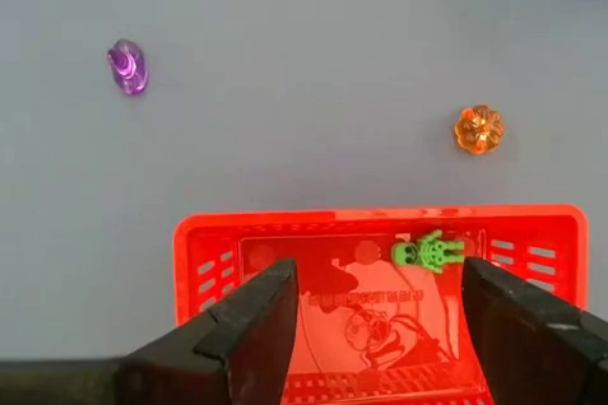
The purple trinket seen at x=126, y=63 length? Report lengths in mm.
24 millimeters
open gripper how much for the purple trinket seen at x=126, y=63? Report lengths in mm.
14 millimeters
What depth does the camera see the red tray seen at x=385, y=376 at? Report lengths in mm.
206 millimeters
